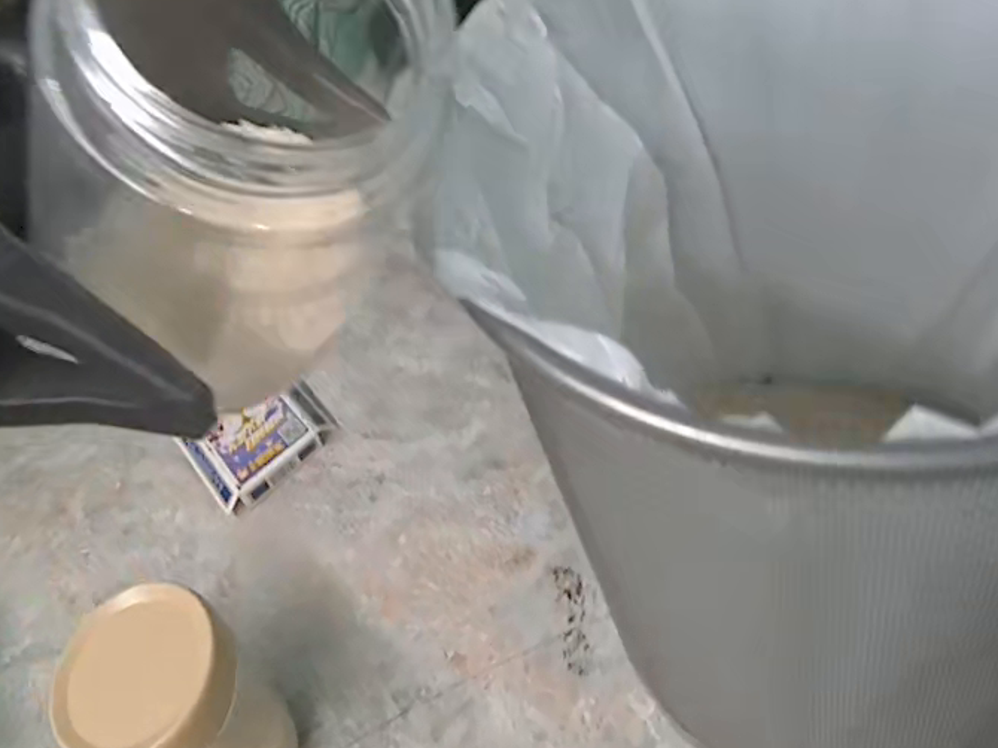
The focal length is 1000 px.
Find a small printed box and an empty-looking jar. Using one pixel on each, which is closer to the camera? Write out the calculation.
Small printed box: at (262, 440), depth ≈ 64.2 cm
Empty-looking jar: at (173, 726), depth ≈ 42.2 cm
Compare the depths: 42.2 < 64.2
Answer: empty-looking jar
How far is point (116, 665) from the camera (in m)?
0.451
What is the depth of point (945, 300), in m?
0.460
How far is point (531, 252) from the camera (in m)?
0.365
